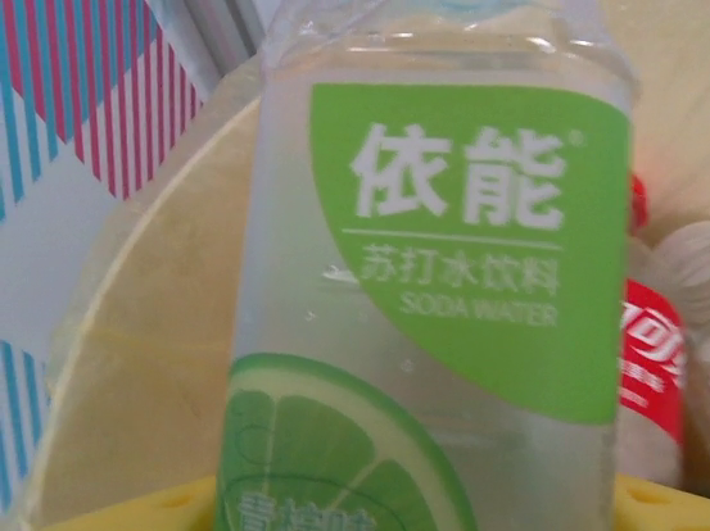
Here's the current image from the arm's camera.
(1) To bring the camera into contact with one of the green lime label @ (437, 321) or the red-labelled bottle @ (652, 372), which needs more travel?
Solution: the red-labelled bottle
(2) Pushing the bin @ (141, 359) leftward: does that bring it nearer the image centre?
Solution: no
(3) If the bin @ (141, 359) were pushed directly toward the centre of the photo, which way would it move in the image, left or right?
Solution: right
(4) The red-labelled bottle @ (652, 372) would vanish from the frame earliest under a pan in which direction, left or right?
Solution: left
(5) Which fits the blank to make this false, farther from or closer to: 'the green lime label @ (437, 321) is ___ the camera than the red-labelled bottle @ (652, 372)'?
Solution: farther from
